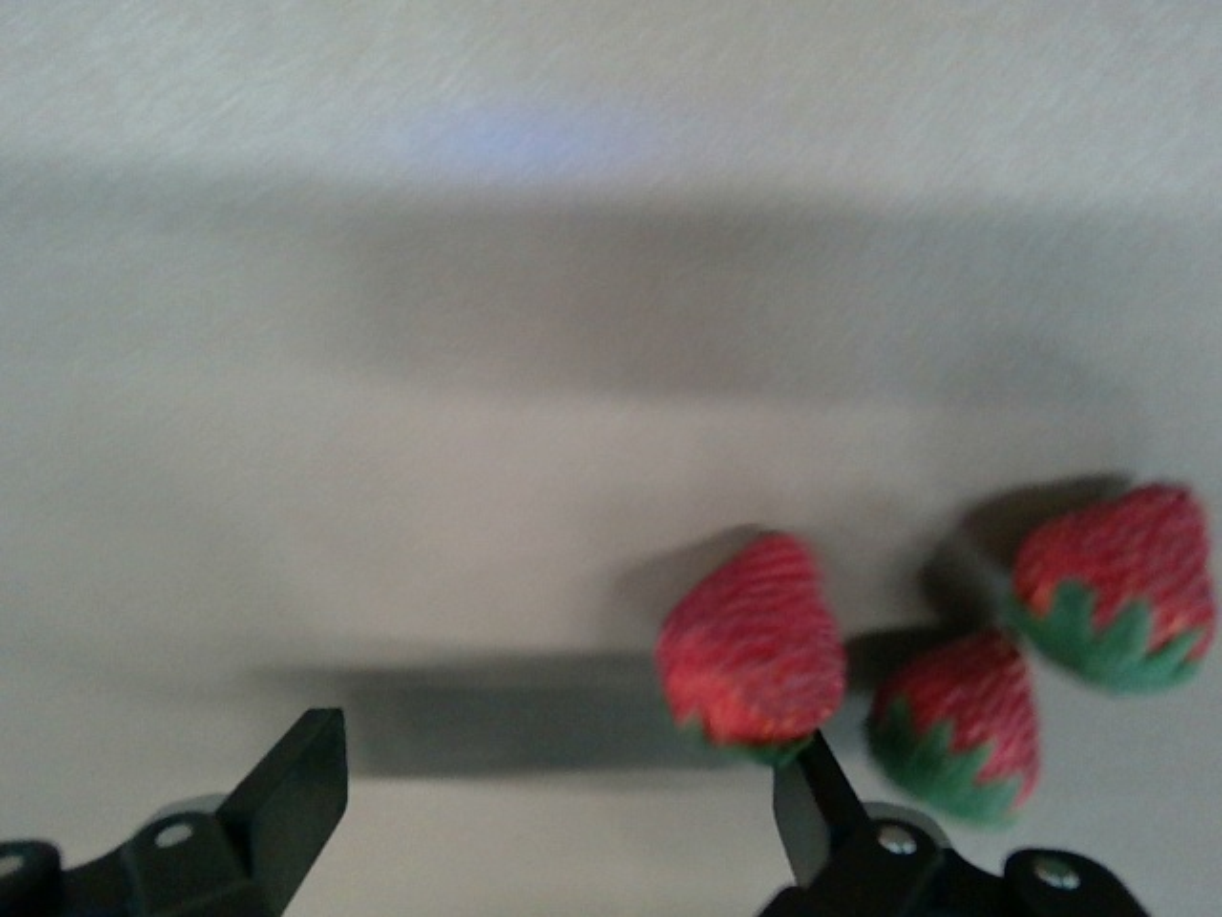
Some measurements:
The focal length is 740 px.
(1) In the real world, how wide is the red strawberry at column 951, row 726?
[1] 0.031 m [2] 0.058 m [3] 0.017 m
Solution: [1]
